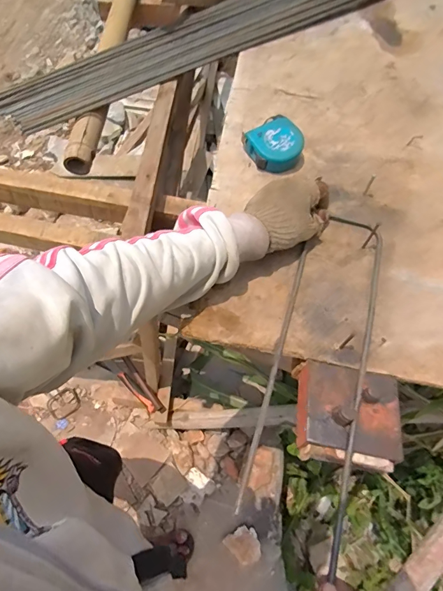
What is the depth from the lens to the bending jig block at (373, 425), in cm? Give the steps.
Opposite edges: (354, 369), (354, 466)
Actual size across the view ~ 10.8 cm
Apparent size = 466 - 369 = 97 px
Focal length ~ 390 px
Distance = focal length * actual size / apparent size = 390 * 10.8 / 97 = 43.4 cm
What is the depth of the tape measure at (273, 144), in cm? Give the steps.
Opposite edges: (251, 160), (301, 131)
Actual size across the view ~ 9.1 cm
Apparent size = sqrt((301 - 251)**2 + (160 - 131)**2) = 58 px
Distance = focal length * actual size / apparent size = 390 * 9.1 / 58 = 61.2 cm
